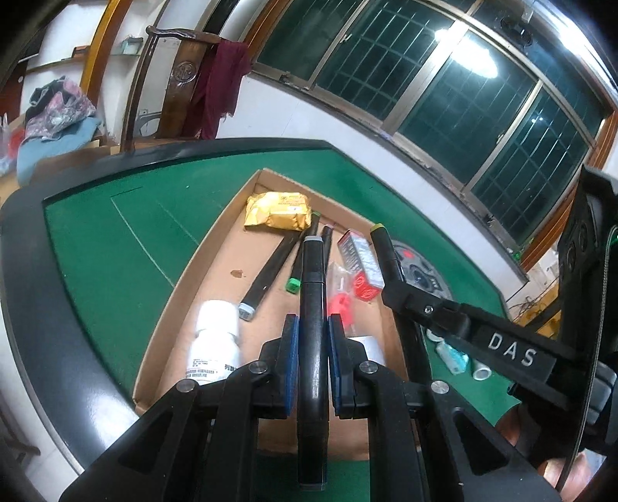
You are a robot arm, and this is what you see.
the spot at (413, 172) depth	121.8 cm
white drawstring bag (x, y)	not visible
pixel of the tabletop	(115, 251)
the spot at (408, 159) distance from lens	120.3 cm
